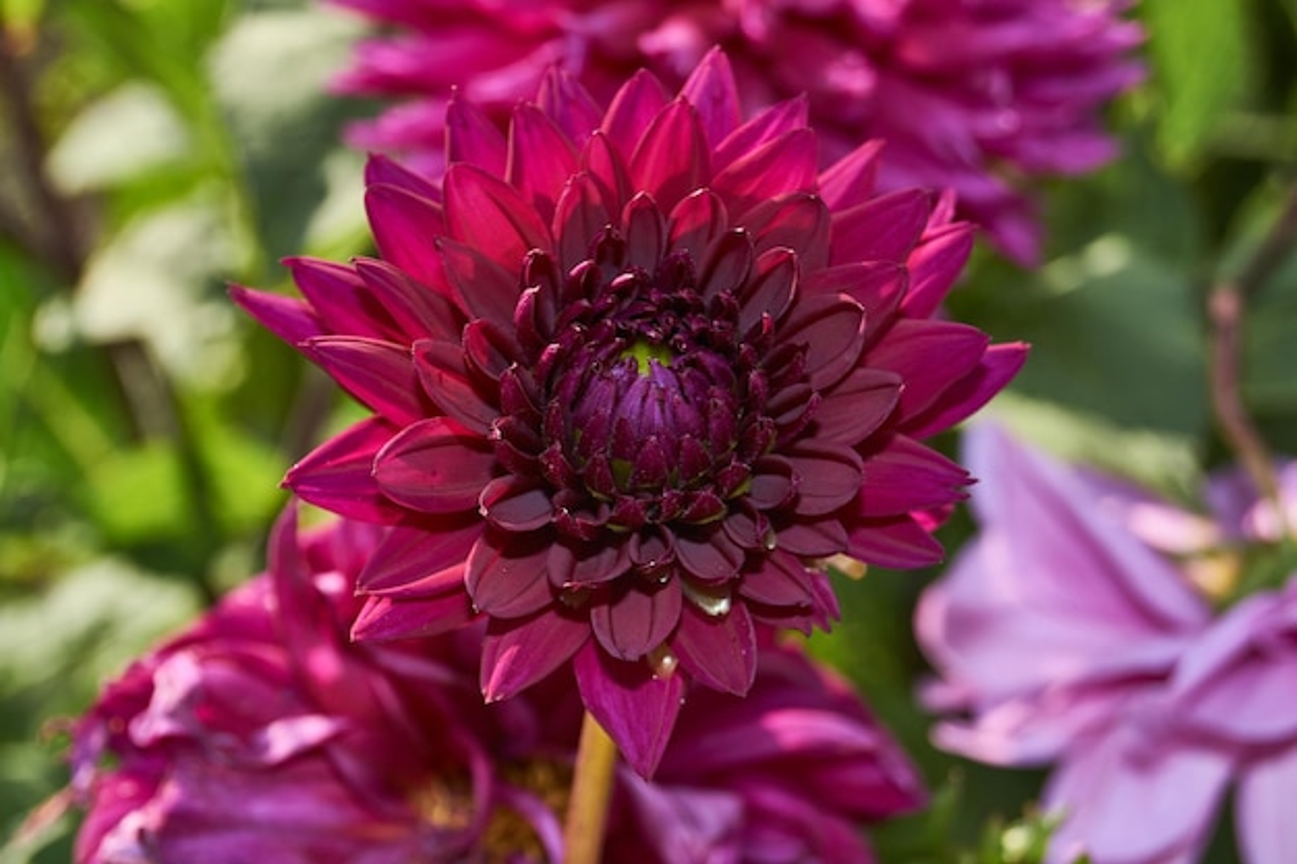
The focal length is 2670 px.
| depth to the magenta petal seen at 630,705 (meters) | 0.35 |
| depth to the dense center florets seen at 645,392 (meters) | 0.36 |
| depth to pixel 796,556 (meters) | 0.36 |
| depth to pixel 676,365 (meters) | 0.36 |
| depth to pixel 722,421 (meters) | 0.36 |
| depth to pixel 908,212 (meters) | 0.36 |
